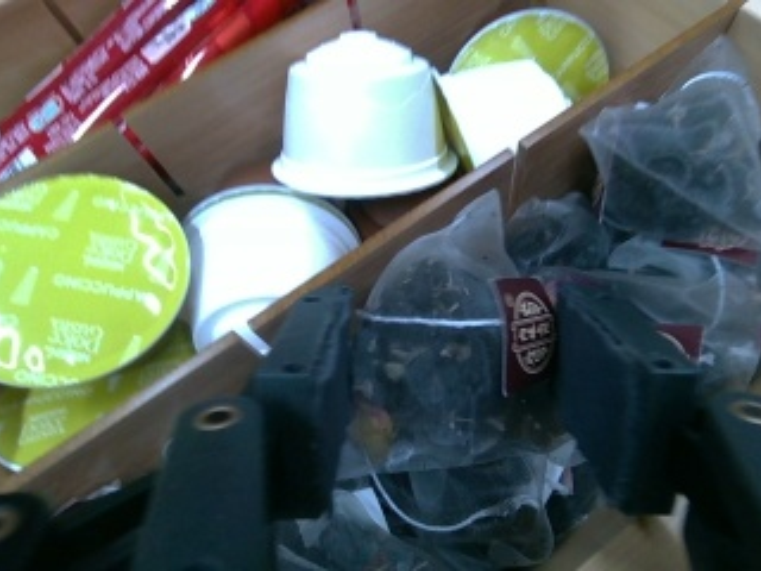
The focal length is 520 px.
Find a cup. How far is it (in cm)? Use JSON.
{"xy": [269, 234], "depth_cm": 12.8}
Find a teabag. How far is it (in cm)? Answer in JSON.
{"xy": [557, 236], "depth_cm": 12.9}
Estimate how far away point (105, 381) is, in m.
0.126
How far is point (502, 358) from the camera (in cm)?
9.3
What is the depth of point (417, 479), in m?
0.100
